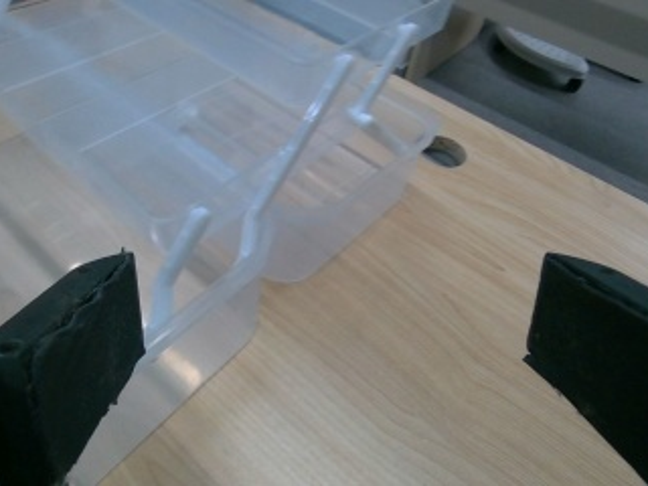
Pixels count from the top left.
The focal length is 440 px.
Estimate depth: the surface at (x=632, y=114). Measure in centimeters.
171.0 cm

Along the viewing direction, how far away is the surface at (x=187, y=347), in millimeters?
280 mm

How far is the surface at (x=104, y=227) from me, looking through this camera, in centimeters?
33.2 cm

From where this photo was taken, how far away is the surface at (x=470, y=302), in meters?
0.343 m

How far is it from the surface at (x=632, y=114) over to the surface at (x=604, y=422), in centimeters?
203.2 cm

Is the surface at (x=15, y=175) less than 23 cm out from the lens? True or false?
false

